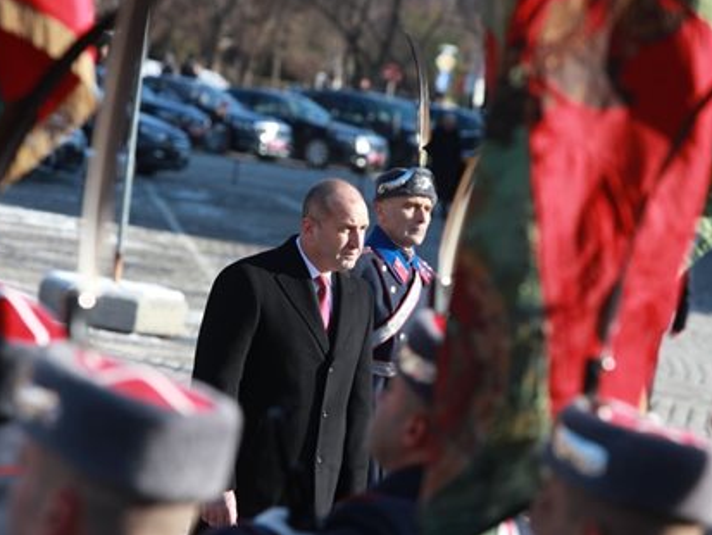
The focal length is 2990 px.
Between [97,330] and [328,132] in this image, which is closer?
[97,330]

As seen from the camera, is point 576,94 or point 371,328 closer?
point 576,94

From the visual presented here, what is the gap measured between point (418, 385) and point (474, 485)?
0.83 m

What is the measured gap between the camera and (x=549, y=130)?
581 cm

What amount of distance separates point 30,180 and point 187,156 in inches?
304

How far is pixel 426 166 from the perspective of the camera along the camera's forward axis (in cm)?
1195

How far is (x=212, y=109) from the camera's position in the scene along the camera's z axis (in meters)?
59.0

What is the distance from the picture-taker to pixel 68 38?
7.11 metres

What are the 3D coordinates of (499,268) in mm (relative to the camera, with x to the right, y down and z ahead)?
(276, 2, 5769)

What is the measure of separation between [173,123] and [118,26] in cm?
5014

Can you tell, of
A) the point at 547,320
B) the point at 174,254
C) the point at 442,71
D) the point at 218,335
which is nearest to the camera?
the point at 547,320

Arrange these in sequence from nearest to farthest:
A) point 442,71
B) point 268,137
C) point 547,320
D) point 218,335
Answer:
1. point 547,320
2. point 218,335
3. point 268,137
4. point 442,71

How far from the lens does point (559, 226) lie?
584 centimetres

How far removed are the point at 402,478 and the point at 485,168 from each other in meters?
0.96

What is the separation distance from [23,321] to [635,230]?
123 centimetres

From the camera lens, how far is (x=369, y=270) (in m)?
11.4

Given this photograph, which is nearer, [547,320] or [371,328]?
[547,320]

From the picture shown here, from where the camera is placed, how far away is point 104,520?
15.9 ft

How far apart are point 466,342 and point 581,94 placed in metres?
0.54

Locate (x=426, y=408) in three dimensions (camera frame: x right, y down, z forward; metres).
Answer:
(0.16, 0.31, 6.60)

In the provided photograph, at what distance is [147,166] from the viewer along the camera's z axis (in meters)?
46.0

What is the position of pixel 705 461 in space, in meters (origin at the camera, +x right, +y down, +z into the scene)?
(0.64, 0.35, 5.43)

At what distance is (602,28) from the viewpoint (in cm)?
585
